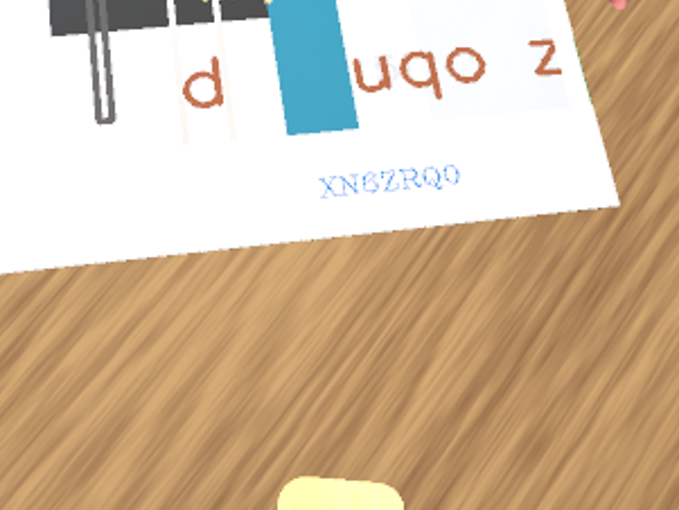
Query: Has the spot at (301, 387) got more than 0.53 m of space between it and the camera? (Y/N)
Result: N
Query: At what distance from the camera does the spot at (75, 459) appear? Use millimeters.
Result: 220 mm
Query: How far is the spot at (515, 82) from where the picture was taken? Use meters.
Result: 0.266 m
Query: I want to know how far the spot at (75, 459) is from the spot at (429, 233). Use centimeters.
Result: 9.3 cm
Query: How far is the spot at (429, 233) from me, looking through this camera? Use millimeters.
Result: 247 mm
